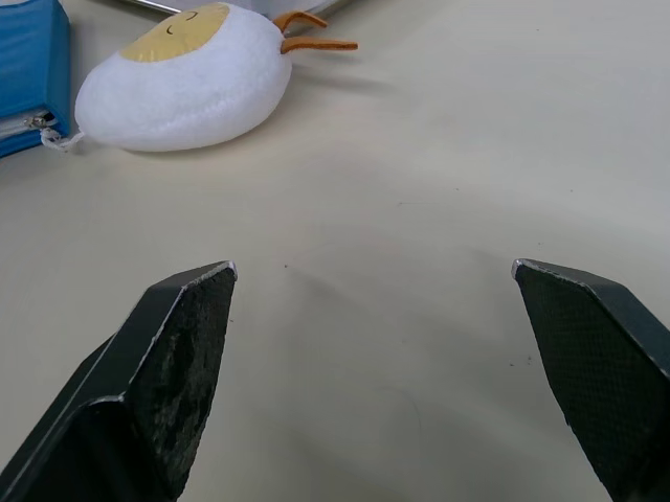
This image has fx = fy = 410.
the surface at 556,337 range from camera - 8.2 centimetres
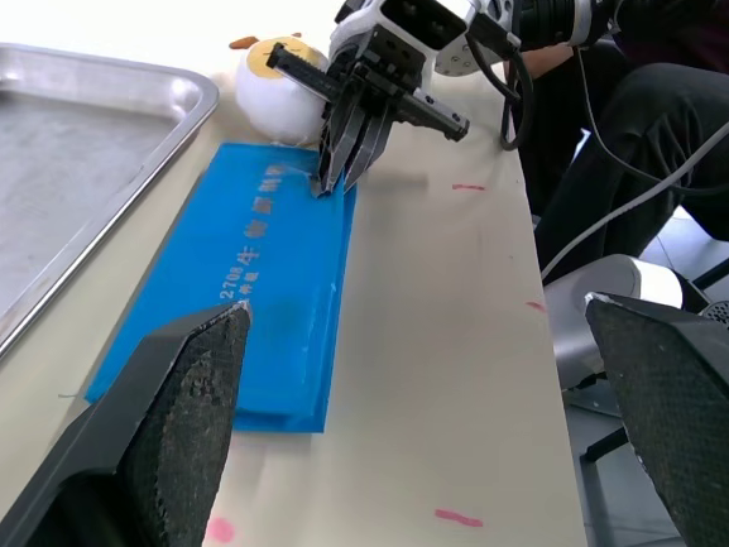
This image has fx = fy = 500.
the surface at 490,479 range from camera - 18.1 centimetres
